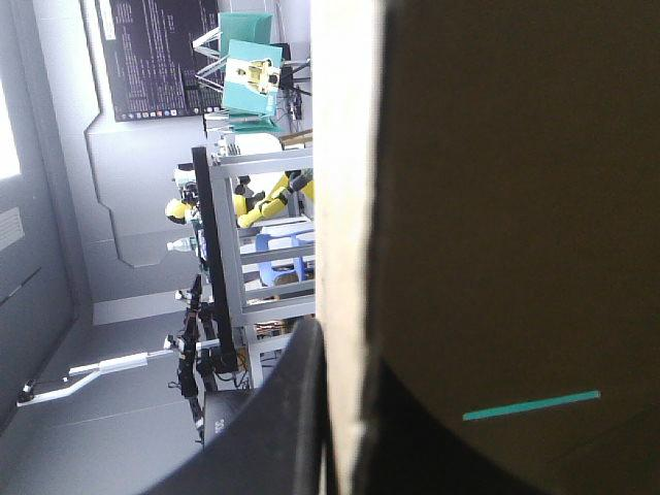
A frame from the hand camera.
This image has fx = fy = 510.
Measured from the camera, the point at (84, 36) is 4.36 m away.
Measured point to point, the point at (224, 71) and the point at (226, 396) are 1.94 m apart.
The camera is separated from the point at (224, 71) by 2.94 m.
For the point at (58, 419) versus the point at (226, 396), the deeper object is the point at (58, 419).
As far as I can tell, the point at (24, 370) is 3.85 m from the camera.
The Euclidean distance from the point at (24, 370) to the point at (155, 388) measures 0.96 m.
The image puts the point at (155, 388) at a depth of 3.97 m.
